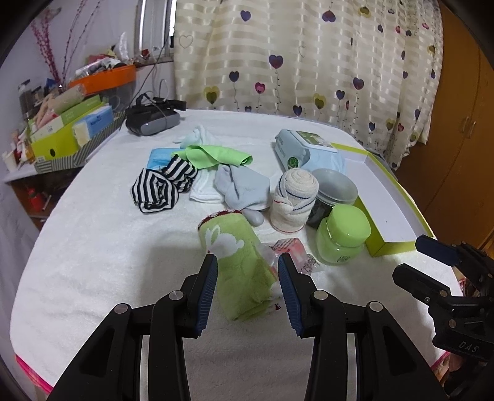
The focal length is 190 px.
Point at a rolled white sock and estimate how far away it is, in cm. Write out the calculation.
Position in the image: (293, 200)
Edges: (273, 193), (312, 208)
Size in pixels = sqrt((312 - 273)**2 + (208 - 193)**2) = 42 px
True size ~ 4.6 cm
Distance from the camera = focal length * true size / size in pixels = 190 * 4.6 / 42 = 20.8 cm
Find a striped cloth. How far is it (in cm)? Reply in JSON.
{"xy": [161, 184], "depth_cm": 23.6}
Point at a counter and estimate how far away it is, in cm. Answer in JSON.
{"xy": [108, 246], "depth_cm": 18.7}
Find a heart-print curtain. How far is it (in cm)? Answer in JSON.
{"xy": [308, 55], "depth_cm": 53.8}
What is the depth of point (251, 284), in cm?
15.0
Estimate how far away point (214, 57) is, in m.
0.52
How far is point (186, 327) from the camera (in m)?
0.06
